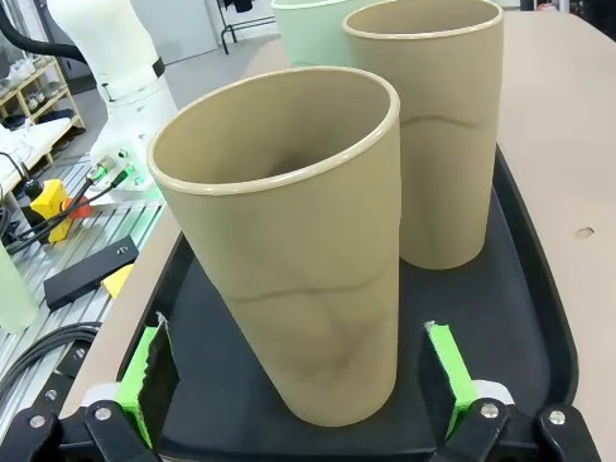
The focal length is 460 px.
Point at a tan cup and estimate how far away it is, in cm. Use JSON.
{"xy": [319, 279], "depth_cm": 14.0}
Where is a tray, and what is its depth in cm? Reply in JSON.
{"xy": [230, 419], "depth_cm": 23.1}
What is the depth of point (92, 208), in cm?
72.8
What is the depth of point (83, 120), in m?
3.38
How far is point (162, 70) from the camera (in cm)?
69.7
